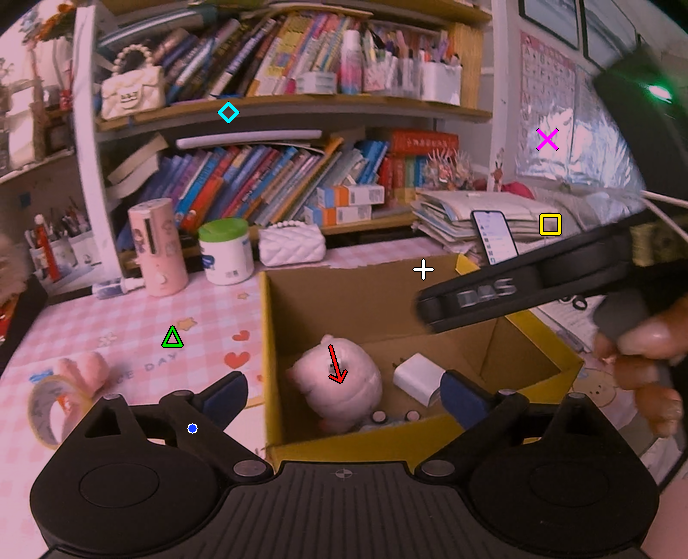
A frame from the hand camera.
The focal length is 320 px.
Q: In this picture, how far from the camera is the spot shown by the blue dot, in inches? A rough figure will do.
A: 3
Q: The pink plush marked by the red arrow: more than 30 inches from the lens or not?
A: no
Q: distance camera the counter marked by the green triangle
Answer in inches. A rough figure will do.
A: 17
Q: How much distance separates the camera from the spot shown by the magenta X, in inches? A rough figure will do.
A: 46
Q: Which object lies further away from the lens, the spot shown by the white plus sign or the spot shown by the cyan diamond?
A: spot shown by the cyan diamond
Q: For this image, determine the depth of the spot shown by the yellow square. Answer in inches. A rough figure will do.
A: 24
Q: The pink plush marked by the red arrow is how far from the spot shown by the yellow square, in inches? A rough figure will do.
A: 24
